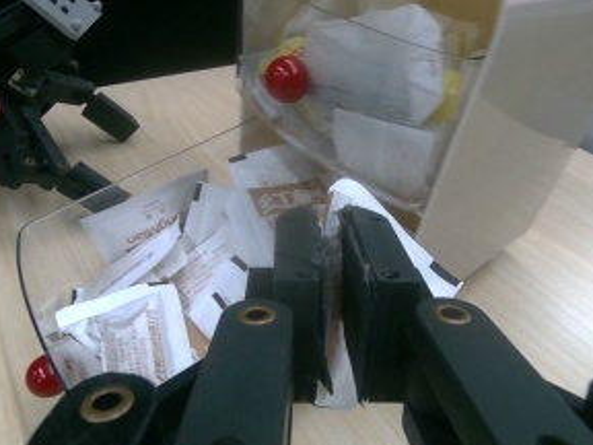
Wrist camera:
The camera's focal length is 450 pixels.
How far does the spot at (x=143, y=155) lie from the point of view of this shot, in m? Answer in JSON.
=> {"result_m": 0.36}
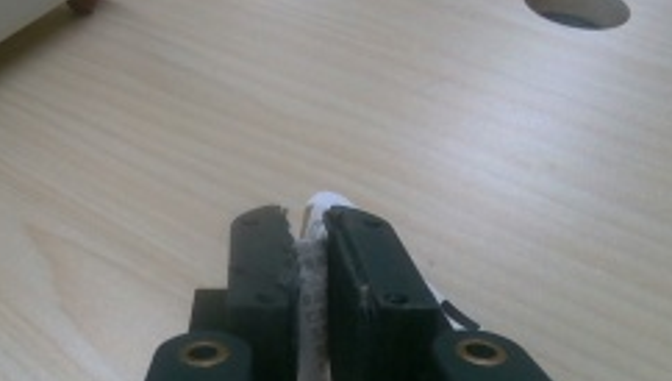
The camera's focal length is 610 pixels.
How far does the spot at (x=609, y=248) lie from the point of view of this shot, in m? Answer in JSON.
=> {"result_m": 0.21}
